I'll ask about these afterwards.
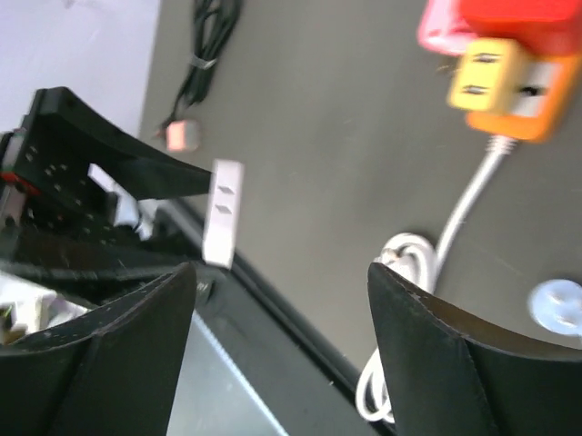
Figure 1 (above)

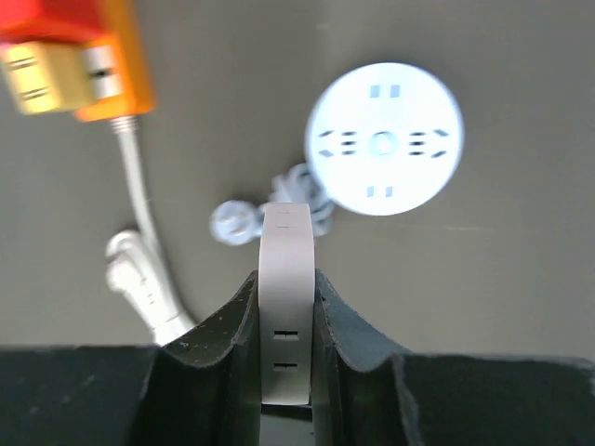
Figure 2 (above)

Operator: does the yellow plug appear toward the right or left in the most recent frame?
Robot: left
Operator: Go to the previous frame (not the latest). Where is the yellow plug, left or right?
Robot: right
